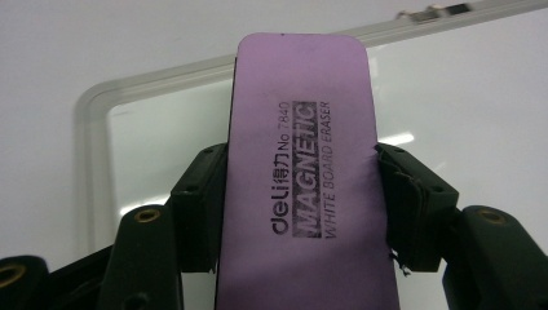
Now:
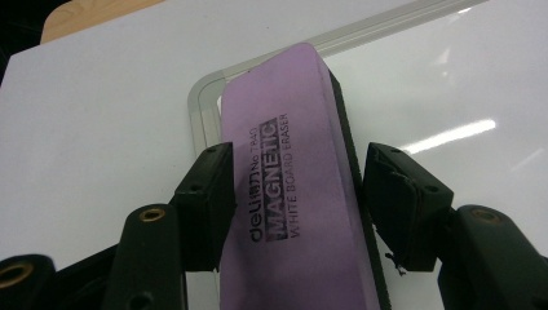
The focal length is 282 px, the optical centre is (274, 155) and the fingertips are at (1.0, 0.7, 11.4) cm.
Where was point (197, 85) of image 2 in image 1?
[87, 94]
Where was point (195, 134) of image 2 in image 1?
[78, 149]
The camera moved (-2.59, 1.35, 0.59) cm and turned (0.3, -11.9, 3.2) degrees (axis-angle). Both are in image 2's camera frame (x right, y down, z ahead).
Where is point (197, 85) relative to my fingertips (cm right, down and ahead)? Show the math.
Match in image 1: (87, 94)
Lens distortion: small
Corrected for the turn = (87, 94) rotated by (-0.3, 11.9, -3.2) degrees = (160, 110)
Disparity in x = 160 - 197 = -37 px
Pixels from centre = 160 - 274 = -114 px
Depth = (focal length · move right - pixels from centre · move ahead) / disparity = (282 · (-2.59) - (-114) · 0.59) / (-37) = (-730.38 - (-67.26)) / (-37) = -663.12 / (-37) = 17.9 cm
Right of the camera = (x - centre x) · depth / focal length = (197 - 274) · 17.9 / 282 = -4.9 cm
Down from the camera = (y - centre y) · depth / focal length = (85 - 155) · 17.9 / 282 = -4.4 cm
From the fingertips = (right, down, depth) - fingertips = (-4.9, -4.4, 17.9) - (1.0, 0.7, 11.4) = (-5.9, -5.1, 6.5) cm
Is that point where the fingertips would close? no
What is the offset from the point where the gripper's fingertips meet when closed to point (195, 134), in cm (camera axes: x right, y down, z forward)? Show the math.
Match in image 1: (78, 149)
Lens distortion: small
Corrected for the turn = (78, 149) rotated by (-0.3, 11.9, -3.2) degrees = (155, 159)
Disparity in x = 155 - 195 = -40 px
Pixels from centre = 155 - 274 = -119 px
Depth = (focal length · move right - pixels from centre · move ahead) / disparity = (282 · (-2.59) - (-119) · 0.59) / (-40) = (-730.38 - (-70.21)) / (-40) = -660.17 / (-40) = 16.5 cm
Right of the camera = (x - centre x) · depth / focal length = (195 - 274) · 16.5 / 282 = -4.6 cm
Down from the camera = (y - centre y) · depth / focal length = (134 - 155) · 16.5 / 282 = -1.2 cm
From the fingertips = (right, down, depth) - fingertips = (-4.6, -1.2, 16.5) - (1.0, 0.7, 11.4) = (-5.6, -1.9, 5.1) cm
Is that point where the fingertips would close? no
